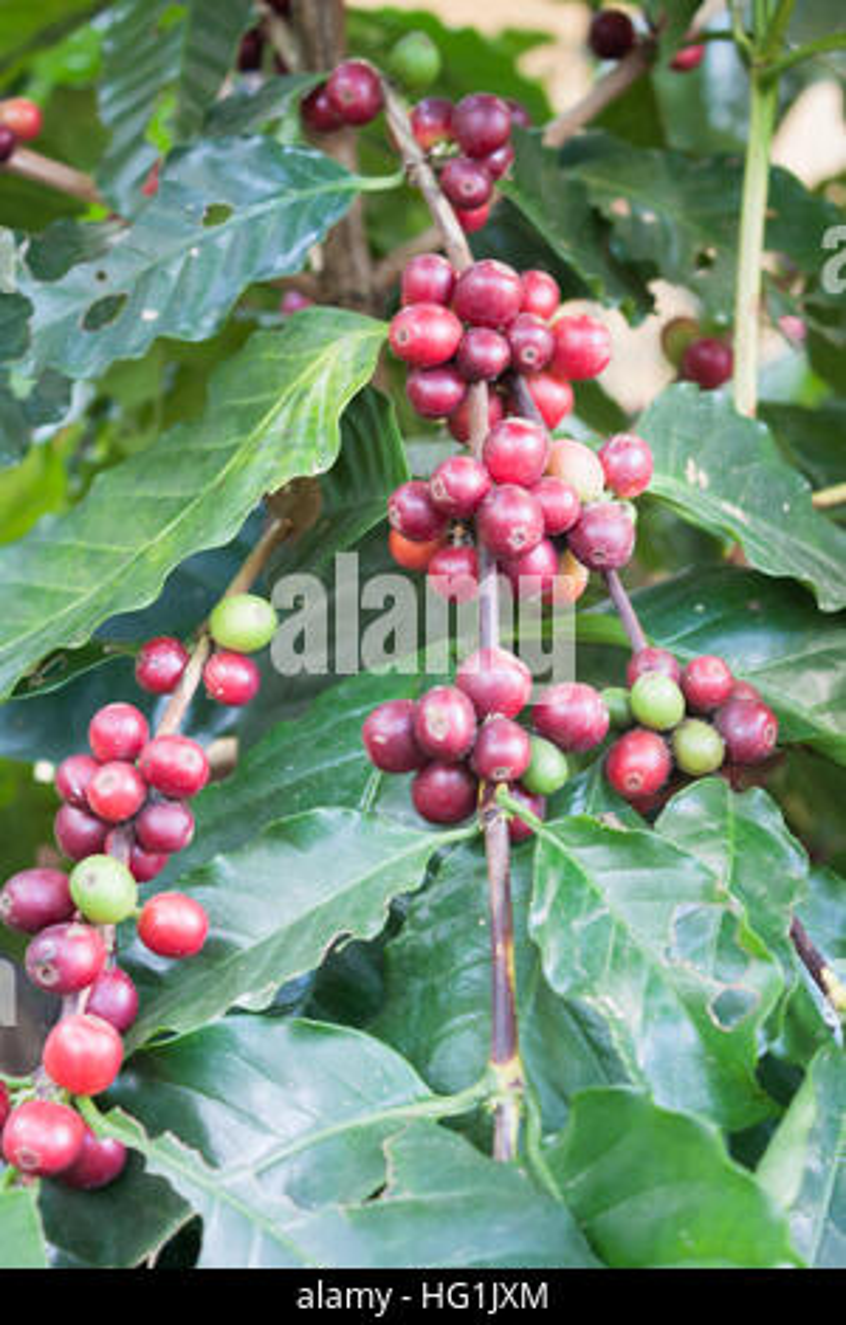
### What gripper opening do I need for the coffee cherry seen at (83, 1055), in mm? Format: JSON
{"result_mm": 15}

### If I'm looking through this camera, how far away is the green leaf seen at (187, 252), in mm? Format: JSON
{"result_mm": 522}

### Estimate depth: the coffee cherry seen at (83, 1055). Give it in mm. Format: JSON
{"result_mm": 397}

